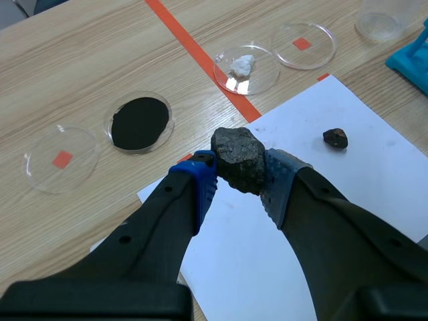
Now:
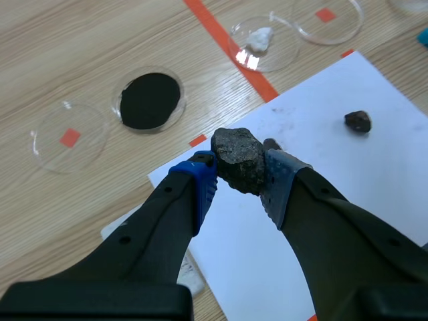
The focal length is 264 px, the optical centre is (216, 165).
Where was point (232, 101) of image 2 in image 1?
[217, 122]
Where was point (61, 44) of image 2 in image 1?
[57, 72]
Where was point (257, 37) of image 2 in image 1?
[240, 64]
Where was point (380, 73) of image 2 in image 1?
[354, 94]
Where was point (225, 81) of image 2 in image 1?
[211, 104]
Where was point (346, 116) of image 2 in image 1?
[324, 134]
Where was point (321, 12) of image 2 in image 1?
[298, 41]
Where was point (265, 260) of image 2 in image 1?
[251, 273]
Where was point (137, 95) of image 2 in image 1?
[128, 118]
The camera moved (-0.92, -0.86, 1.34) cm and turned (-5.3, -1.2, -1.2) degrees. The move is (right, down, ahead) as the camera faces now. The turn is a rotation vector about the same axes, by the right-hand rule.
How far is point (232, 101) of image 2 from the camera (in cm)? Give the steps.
Same point in image 1: (217, 122)
Lens distortion: small
With the camera's turn undone = (217, 122) rotated by (5.3, 1.2, 1.2) degrees = (224, 97)
Shift in x = 224 - 232 = -8 px, too small to triangulate
Depth ~ 32.1 cm
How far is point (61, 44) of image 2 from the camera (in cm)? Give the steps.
Same point in image 1: (57, 72)
Lens distortion: small
With the camera's turn undone = (57, 72) rotated by (5.3, 1.2, 1.2) degrees = (61, 42)
Shift in y = 42 - 44 = -2 px, too small to triangulate
Depth ~ 37.1 cm
